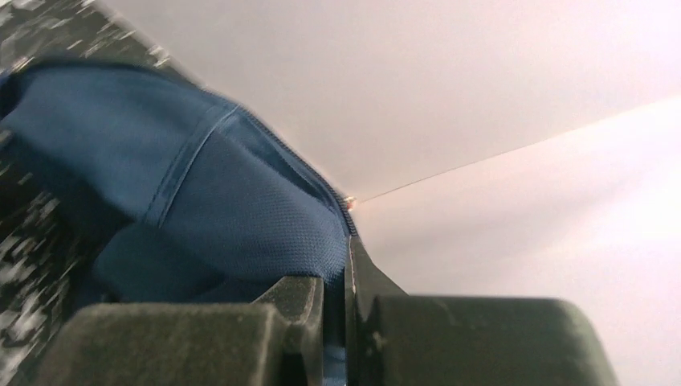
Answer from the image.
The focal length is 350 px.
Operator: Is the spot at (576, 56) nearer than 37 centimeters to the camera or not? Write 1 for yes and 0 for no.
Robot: 0
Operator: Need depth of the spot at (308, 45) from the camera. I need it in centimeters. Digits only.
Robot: 55.3
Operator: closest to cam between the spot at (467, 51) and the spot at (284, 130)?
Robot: spot at (467, 51)
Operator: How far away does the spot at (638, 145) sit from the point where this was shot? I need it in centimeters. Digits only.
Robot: 57.7
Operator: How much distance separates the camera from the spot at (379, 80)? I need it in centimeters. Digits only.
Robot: 60.4
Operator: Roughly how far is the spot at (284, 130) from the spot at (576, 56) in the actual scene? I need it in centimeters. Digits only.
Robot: 52.7
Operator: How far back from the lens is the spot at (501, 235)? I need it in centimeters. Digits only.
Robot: 64.8
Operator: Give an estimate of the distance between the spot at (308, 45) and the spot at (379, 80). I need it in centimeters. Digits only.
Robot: 13.4
